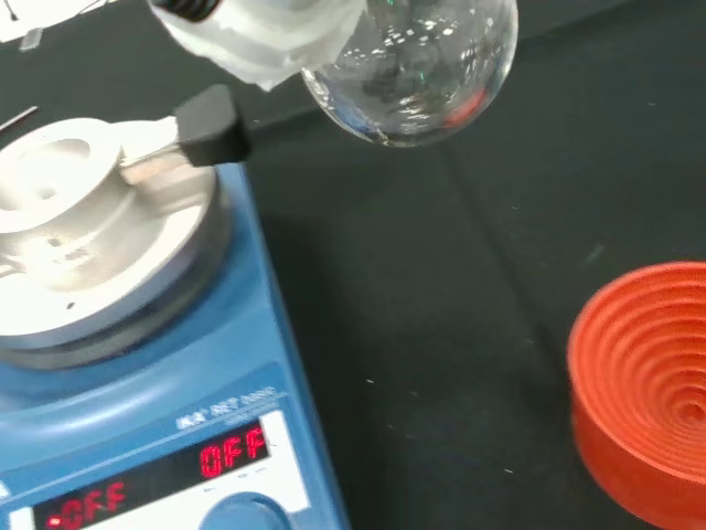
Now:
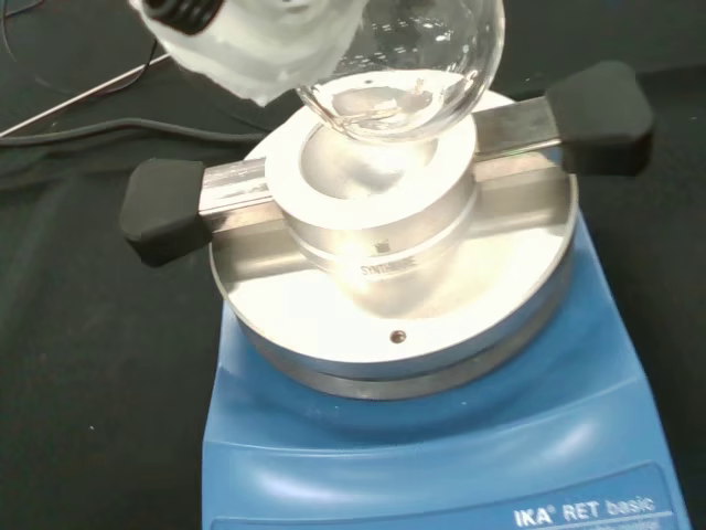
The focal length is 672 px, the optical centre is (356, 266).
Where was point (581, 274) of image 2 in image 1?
[241, 245]
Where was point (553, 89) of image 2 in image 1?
[182, 110]
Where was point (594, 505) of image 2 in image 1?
[233, 400]
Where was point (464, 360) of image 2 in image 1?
[136, 318]
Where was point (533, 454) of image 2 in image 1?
[188, 375]
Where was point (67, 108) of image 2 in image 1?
out of view
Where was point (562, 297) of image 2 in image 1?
[221, 262]
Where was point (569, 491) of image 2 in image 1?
[215, 396]
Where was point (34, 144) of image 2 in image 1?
out of view
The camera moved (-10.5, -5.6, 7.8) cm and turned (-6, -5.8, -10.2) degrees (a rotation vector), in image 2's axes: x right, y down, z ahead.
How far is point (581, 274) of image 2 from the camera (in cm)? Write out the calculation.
Match in image 1: (241, 245)
Lens distortion: small
Corrected for the turn = (241, 245) rotated by (6, 5.8, 10.2) degrees = (321, 161)
Shift in x = 321 - 581 = -260 px
Pixels from centre = 321 - 356 = -35 px
Depth = (focal length × move right - pixels from centre × move ahead) / shift = (672 × (-10.5) - (-35) × 7.8) / (-260) = (-7056 - (-273)) / (-260) = -6783 / (-260) = 26.1 cm
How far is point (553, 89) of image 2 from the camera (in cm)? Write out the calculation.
Match in image 1: (182, 110)
Lens distortion: small
Corrected for the turn = (182, 110) rotated by (6, 5.8, 10.2) degrees = (285, 15)
Shift in x = 285 - 553 = -268 px
Pixels from centre = 285 - 356 = -71 px
Depth = (focal length × move right - pixels from centre × move ahead) / shift = (672 × (-10.5) - (-71) × 7.8) / (-268) = (-7056 - (-553.8)) / (-268) = -6502.2 / (-268) = 24.3 cm
